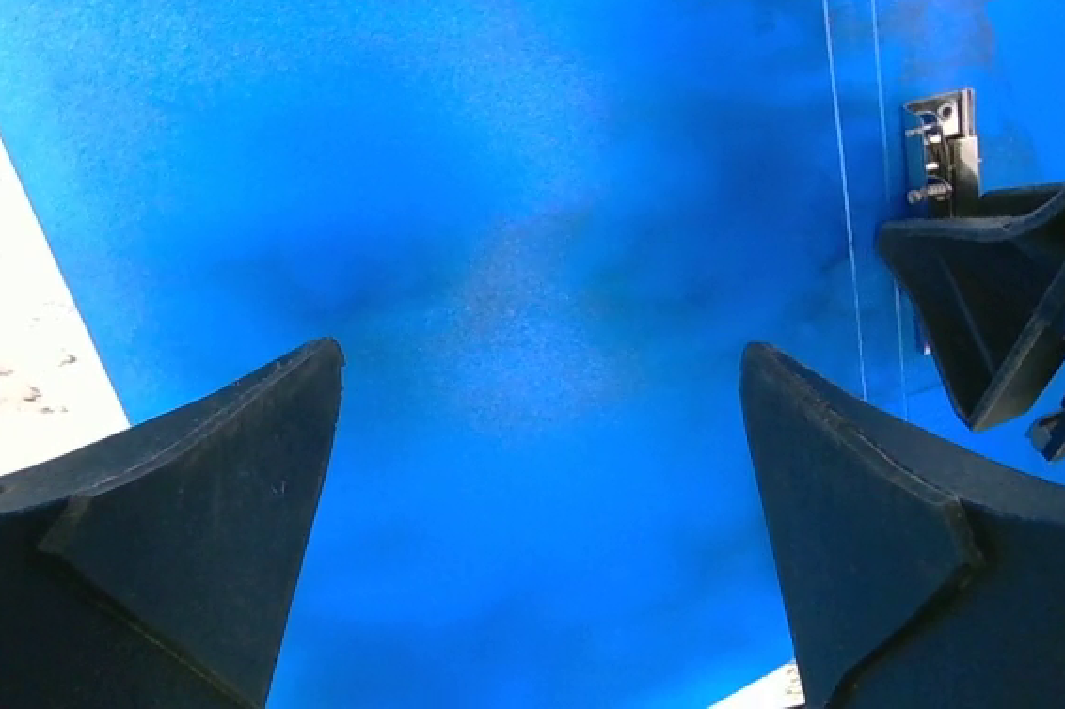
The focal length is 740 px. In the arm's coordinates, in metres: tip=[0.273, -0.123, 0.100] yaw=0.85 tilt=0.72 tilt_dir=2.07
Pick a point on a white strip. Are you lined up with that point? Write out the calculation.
White strip: pixel (836, 111)
Going straight down, the gripper lands at: (468, 271)
Gap right in the image ≈ 0.128 m
Gap up in the image ≈ 0.050 m
Image right, in the arm's axes = (cos(yaw), sin(yaw)) = (cos(0.85), sin(0.85)) = (0.660, 0.751)
Image up, in the arm's axes = (-sin(yaw), cos(yaw)) = (-0.751, 0.660)
Move = gap right × image right + gap up × image up = 0.128 × (0.660, 0.751) + 0.050 × (-0.751, 0.660) = (0.047, 0.129) m
New position = tip + move = (0.273, -0.123) + (0.047, 0.129) = (0.320, 0.006) m
Distance to move = √(0.047² + 0.129²) = 0.137 m
Lined up (within 0.02 m)? 0.137 ≥ 0.02, so no
